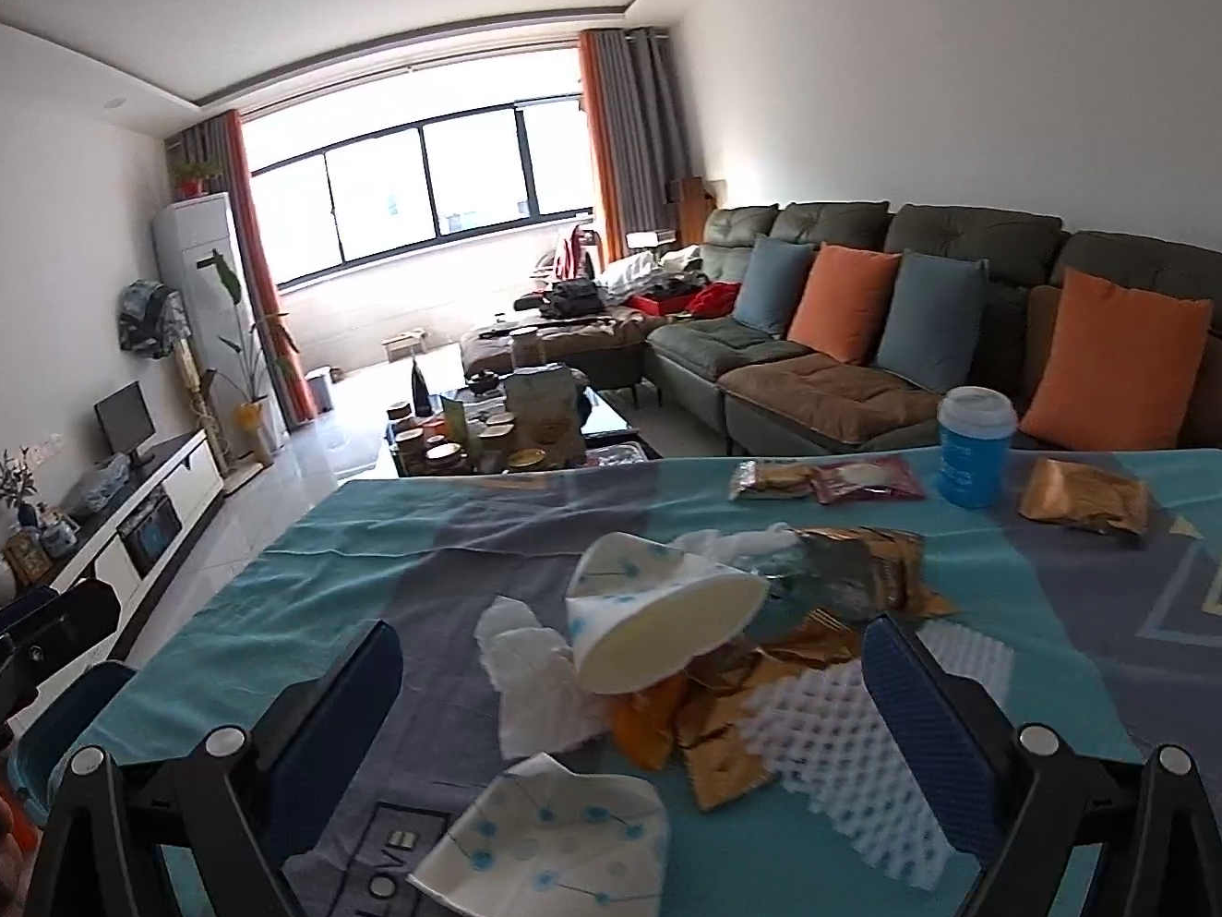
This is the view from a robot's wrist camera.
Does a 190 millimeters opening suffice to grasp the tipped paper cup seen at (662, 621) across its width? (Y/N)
Y
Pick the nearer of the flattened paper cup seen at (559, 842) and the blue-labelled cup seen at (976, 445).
The flattened paper cup, by the look of it.
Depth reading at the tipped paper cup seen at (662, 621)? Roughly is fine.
Maybe 238 millimeters.
